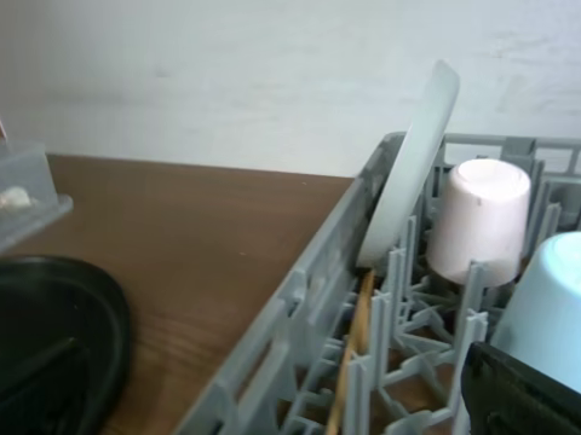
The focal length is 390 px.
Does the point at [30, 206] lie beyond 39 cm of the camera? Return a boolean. True
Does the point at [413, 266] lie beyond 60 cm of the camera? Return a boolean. False
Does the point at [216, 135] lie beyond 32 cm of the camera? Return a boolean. True
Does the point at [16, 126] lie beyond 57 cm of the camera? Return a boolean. True
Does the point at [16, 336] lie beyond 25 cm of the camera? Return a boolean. True
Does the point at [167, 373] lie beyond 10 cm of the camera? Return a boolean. True
